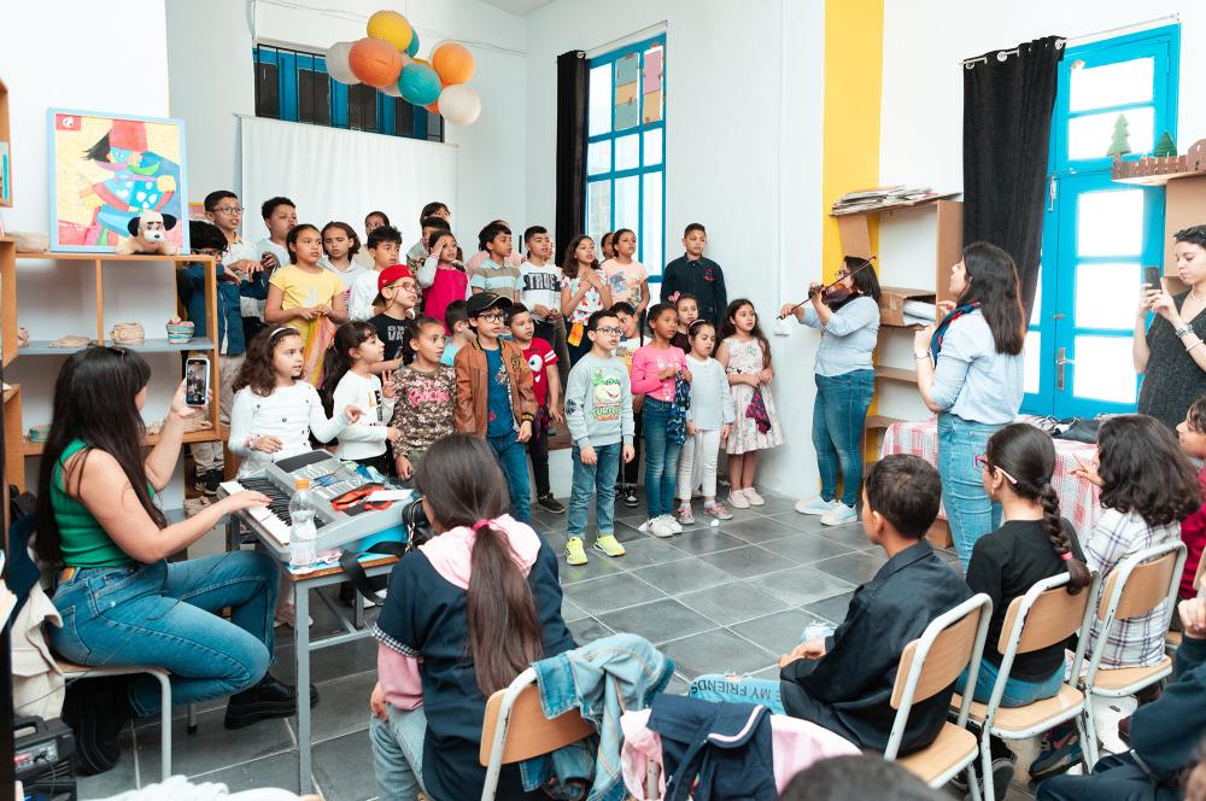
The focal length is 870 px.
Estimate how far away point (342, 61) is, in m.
6.609
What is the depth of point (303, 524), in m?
2.256
